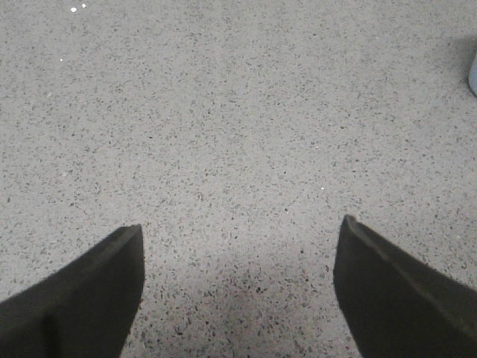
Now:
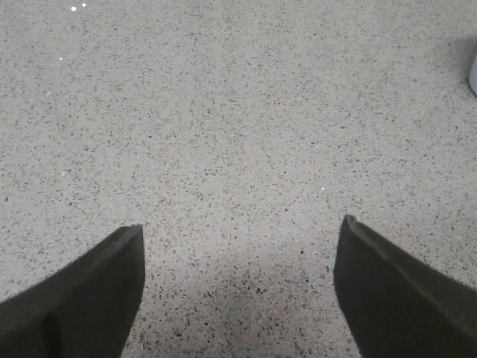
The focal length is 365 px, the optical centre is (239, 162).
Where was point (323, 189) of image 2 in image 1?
[322, 189]
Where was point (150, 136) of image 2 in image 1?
[150, 137]
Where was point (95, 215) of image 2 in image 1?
[96, 216]
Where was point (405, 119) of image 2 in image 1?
[404, 119]
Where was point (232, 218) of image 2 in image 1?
[232, 218]
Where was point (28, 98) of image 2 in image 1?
[29, 99]
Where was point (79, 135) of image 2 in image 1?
[80, 136]
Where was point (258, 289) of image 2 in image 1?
[259, 288]
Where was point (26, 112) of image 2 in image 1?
[27, 114]
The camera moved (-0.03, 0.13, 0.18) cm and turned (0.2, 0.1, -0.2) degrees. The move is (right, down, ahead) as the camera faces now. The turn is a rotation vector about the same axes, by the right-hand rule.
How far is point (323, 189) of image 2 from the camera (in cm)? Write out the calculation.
Same point in image 1: (322, 189)
Lens distortion: small
Corrected for the turn = (322, 189) rotated by (-0.2, -0.1, 0.2) degrees = (321, 191)
Shift in x = 321 - 323 = -2 px, too small to triangulate
Depth ≈ 28.4 cm
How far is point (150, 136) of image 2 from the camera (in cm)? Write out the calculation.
Same point in image 1: (150, 137)
Lens distortion: small
Corrected for the turn = (150, 137) rotated by (-0.2, -0.1, 0.2) degrees = (149, 138)
Shift in y = 138 - 136 = 2 px, too small to triangulate
Depth ≈ 30.8 cm
